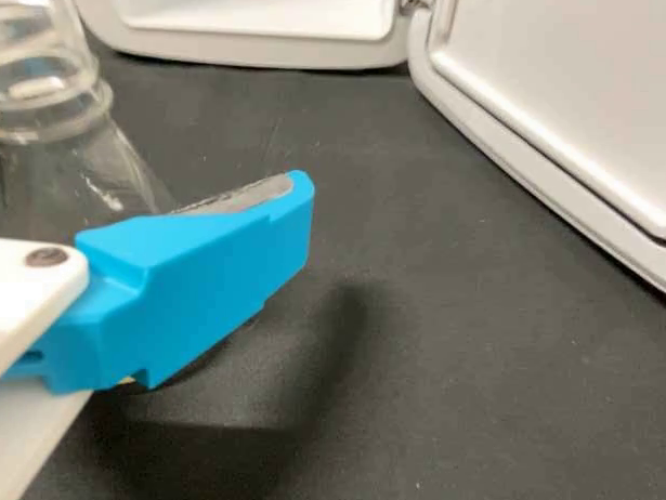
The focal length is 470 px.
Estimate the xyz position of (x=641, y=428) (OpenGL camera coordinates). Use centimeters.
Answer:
(11.8, -6.8, -18.2)

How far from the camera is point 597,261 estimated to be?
0.800 feet

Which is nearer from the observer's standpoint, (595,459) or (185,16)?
(595,459)

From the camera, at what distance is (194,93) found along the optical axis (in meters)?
0.355

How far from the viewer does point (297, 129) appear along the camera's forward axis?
325 mm

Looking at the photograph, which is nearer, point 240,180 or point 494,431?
point 494,431

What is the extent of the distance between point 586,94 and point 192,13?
0.305 m

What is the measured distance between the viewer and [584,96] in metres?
0.234

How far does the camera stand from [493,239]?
25.3 cm

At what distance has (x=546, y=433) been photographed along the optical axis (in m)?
0.179

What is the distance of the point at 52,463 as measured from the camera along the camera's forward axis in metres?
0.167

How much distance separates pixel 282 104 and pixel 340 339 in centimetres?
20.9

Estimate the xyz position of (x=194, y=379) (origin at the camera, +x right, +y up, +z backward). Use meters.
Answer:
(-0.056, -0.052, -0.191)

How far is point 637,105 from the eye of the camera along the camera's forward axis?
0.688 ft

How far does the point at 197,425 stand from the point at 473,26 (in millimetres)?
273

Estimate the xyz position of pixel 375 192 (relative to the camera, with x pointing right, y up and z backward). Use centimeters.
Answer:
(2.5, 3.4, -27.9)

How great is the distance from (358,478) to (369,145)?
0.211 metres

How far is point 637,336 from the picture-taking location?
0.697 ft

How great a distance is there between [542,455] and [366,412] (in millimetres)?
65

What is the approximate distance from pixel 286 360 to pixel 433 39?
246 millimetres

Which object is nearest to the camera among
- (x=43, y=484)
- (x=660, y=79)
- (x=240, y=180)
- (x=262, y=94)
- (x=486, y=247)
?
(x=43, y=484)

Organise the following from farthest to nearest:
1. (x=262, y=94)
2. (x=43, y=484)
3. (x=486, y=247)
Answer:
1. (x=262, y=94)
2. (x=486, y=247)
3. (x=43, y=484)

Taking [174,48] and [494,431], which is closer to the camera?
[494,431]
